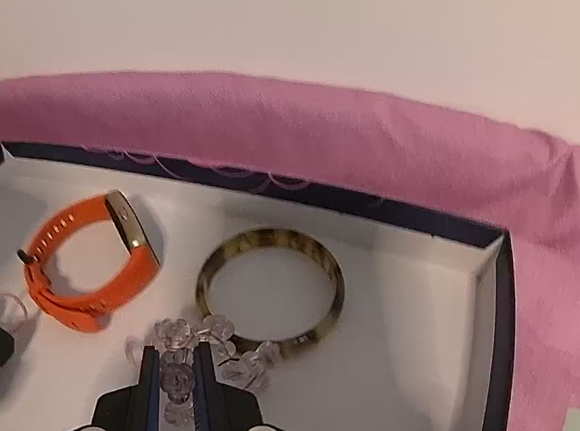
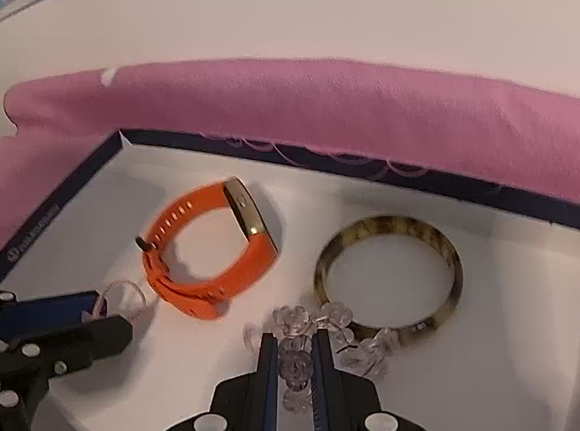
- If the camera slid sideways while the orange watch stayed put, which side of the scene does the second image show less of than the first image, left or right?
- right
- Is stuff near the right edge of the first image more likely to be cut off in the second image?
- yes
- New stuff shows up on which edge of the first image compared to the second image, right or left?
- right
